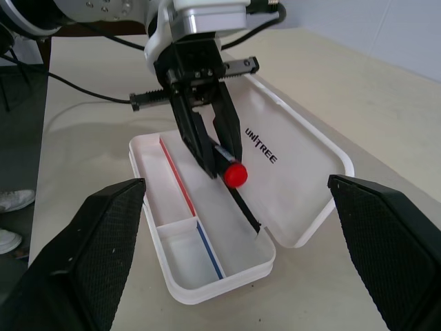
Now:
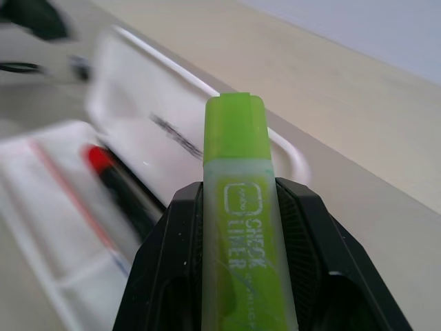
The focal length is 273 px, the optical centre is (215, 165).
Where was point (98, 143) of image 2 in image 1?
hidden
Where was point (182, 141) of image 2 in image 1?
[258, 148]
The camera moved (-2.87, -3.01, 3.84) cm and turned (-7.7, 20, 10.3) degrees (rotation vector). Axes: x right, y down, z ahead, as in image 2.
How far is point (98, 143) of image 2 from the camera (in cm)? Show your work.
Match in image 1: hidden, so can't triangulate
Depth by eye ≈ 26.6 cm
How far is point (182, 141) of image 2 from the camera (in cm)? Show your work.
Match in image 1: (258, 148)
Lens distortion: small
Corrected for the turn = (258, 148) rotated by (7.7, -20, -10.3) degrees = (155, 111)
Parallax in y = 111 - 141 = -30 px
Pixels from centre = 111 - 165 = -54 px
Depth = (focal length * move down - pixels from centre * move ahead) / parallax = (273 * (-3.01) - (-54) * 3.84) / (-30) = (-821.73 - (-207.36)) / (-30) = -614.37 / (-30) = 20.5 cm
